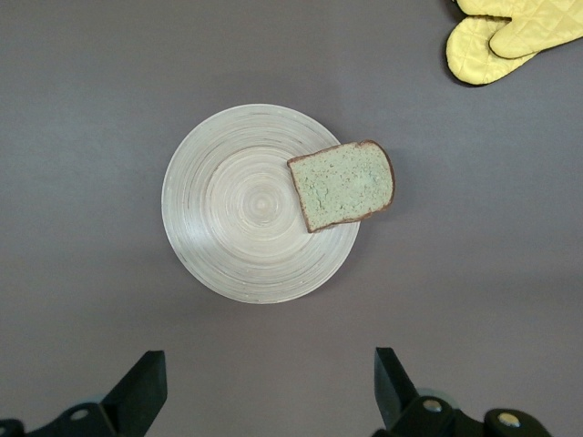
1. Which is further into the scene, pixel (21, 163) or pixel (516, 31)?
Pixel (21, 163)
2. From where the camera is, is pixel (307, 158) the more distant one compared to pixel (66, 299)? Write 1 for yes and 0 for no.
0
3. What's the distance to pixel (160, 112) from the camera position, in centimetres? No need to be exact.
56cm
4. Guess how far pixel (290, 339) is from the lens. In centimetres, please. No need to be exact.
59cm
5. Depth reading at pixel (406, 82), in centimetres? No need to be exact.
54cm
